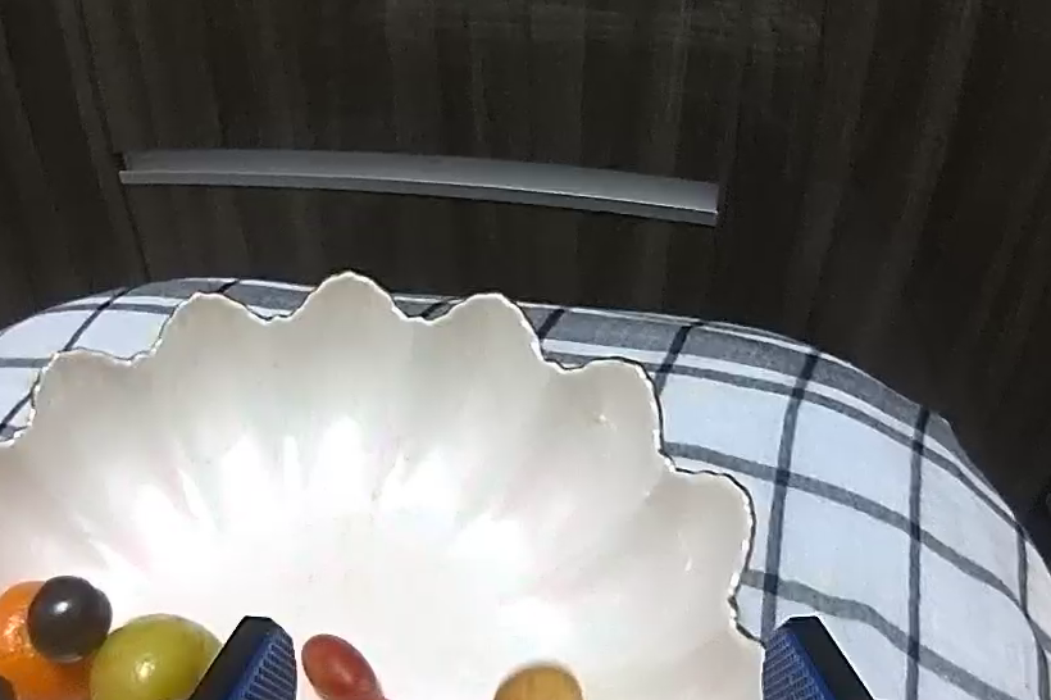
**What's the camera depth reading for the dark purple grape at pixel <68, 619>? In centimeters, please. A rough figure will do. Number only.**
20

